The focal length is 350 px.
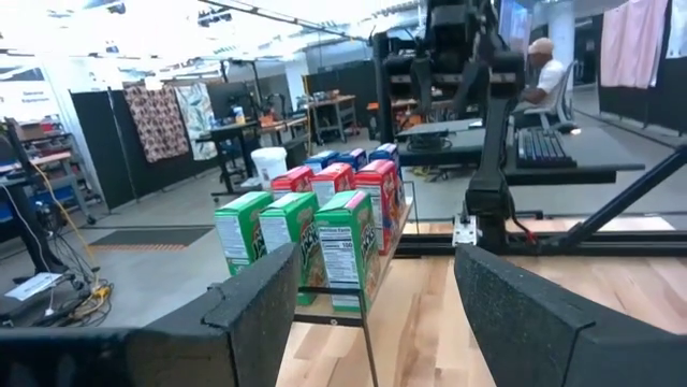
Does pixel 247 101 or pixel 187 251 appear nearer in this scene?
pixel 187 251

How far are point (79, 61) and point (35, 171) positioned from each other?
2.989 meters

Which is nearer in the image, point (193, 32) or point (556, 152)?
point (556, 152)

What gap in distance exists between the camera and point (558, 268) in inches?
25.79

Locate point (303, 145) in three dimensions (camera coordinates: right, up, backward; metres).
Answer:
(-0.633, 0.746, -5.086)

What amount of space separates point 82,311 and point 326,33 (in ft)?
14.462

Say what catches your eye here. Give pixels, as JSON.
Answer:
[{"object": "rows", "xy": [311, 242]}]

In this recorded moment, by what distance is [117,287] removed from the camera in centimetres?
275.4

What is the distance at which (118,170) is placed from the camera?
16.179ft

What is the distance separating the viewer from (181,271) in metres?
2.841

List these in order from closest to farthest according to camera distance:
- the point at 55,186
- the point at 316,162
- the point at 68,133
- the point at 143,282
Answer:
the point at 316,162
the point at 143,282
the point at 55,186
the point at 68,133

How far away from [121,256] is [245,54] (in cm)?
331.0

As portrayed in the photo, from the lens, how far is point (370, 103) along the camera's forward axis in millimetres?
5320

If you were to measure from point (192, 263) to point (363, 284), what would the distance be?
9.682 feet

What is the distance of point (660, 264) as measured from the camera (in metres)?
0.612

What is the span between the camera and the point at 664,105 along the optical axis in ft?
14.749

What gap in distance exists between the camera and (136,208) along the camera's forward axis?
4919mm

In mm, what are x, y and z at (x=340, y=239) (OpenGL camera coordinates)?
(-6, -44, -361)
